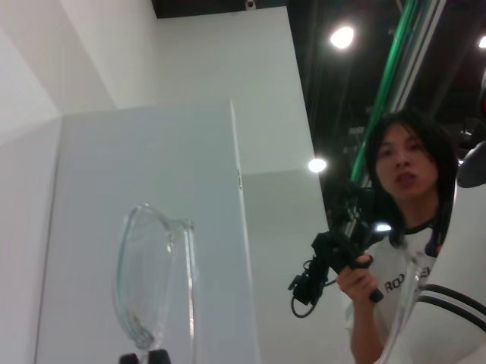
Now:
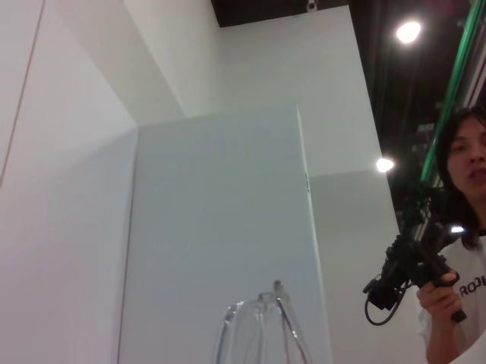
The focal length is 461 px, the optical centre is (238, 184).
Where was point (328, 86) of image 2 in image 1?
[265, 86]
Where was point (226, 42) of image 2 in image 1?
[163, 34]
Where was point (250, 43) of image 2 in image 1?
[188, 37]
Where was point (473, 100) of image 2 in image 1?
[400, 106]
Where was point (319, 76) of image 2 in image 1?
[256, 75]
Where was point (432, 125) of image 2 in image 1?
[362, 128]
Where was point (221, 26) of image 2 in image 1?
[158, 17]
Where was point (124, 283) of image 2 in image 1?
[40, 283]
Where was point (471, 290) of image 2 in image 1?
[396, 285]
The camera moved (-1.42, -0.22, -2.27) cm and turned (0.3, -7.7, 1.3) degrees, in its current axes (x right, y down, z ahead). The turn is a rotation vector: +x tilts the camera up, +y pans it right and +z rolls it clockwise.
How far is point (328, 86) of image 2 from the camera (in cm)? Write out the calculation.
Same point in image 1: (265, 86)
Lens distortion: small
Without the rotation = (265, 86) rotated by (-0.3, 7.7, -1.3) degrees = (326, 86)
Parallax in x = 326 − 328 = -2 px, too small to triangulate
Estimated depth ≈ 226.0 cm
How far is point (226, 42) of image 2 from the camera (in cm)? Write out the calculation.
Same point in image 1: (163, 34)
Lens distortion: small
Without the rotation = (163, 34) rotated by (-0.3, 7.7, -1.3) degrees = (222, 40)
Parallax in x = 222 − 226 = -4 px, too small to triangulate
Estimated depth ≈ 255.7 cm
